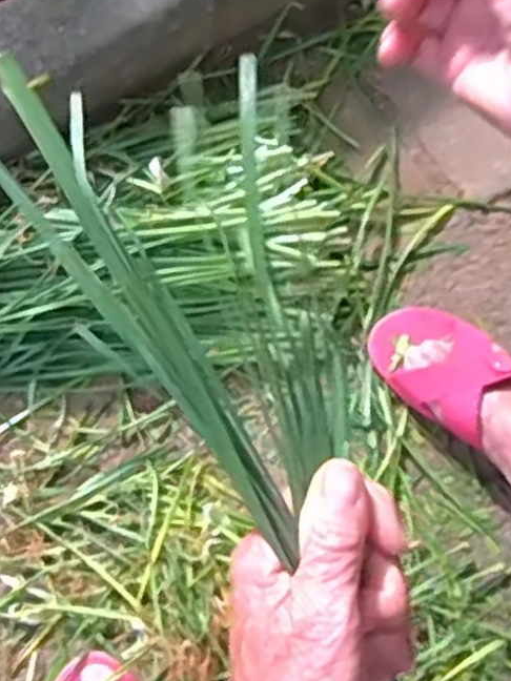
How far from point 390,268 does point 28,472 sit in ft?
1.229

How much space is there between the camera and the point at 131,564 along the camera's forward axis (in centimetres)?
70.8

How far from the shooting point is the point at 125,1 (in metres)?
0.681

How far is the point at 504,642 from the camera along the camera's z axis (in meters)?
0.728

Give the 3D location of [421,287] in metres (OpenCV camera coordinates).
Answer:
(0.150, -0.050, 0.792)

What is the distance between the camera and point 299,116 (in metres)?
0.803

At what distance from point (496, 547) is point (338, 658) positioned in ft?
1.680

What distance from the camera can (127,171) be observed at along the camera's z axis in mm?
717

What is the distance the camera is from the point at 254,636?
0.282 meters

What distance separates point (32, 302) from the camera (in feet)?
2.332

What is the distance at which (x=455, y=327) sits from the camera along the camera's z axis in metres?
0.767

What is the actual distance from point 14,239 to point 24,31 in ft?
0.567

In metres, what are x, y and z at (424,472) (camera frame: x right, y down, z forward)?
(0.143, 0.112, 0.754)

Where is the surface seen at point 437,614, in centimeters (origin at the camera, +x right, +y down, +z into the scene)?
(14.6, 22.2, 72.3)

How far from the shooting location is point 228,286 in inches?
28.09
